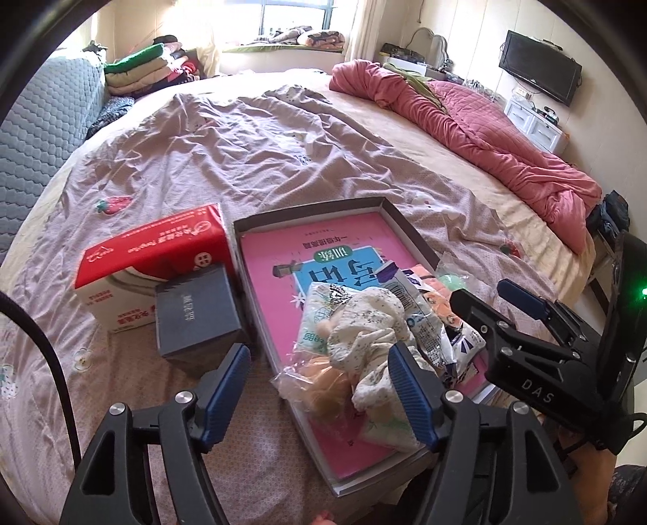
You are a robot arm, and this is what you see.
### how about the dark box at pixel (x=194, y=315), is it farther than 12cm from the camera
yes

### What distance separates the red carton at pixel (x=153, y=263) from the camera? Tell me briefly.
Around 18.6cm.

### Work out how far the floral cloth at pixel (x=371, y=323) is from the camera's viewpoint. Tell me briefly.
15.0cm from the camera.

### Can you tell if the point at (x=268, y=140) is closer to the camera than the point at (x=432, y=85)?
yes

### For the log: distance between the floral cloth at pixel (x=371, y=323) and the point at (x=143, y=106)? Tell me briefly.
Best guess: 140.3cm.

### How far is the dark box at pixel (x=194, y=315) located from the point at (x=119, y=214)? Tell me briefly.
Straight line: 32.7cm.

